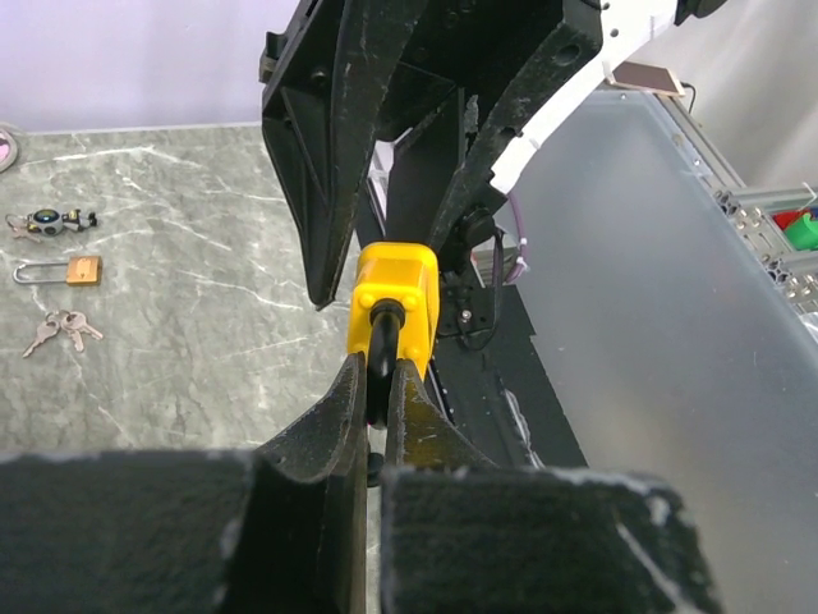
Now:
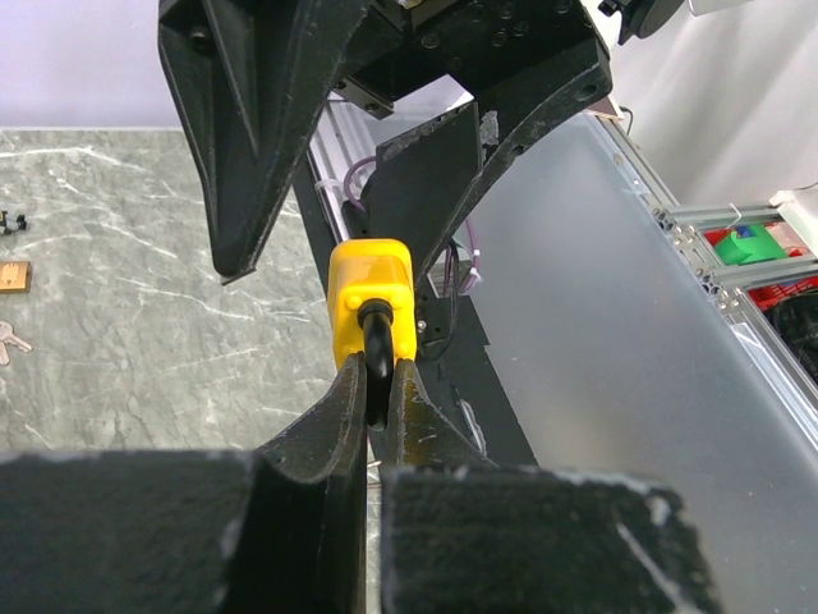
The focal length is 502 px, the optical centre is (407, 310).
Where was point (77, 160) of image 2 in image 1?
[140, 159]
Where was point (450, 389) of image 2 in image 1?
[494, 379]
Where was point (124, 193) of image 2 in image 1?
[183, 190]
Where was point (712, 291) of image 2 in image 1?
[779, 278]
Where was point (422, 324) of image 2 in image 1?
[467, 314]
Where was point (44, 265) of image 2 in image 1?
[112, 259]
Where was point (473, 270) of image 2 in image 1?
[520, 259]
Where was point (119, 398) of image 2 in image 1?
[179, 383]
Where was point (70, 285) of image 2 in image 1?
[136, 278]
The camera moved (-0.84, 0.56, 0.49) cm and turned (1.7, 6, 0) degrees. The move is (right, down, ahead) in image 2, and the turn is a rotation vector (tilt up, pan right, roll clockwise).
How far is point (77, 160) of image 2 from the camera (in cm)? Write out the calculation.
Same point in image 1: (140, 159)
Lens distortion: small
Without the rotation = (140, 159) rotated by (-1.7, -6, 0) degrees = (71, 166)
Disparity in x = 71 - 77 = -6 px, too small to triangulate
Depth by eye ≈ 53.5 cm
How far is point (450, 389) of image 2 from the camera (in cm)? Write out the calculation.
Same point in image 1: (494, 379)
Lens distortion: small
Without the rotation = (494, 379) rotated by (-1.7, -6, 0) degrees = (441, 393)
Disparity in x = 441 - 450 = -9 px, too small to triangulate
Depth by eye ≈ 50.9 cm
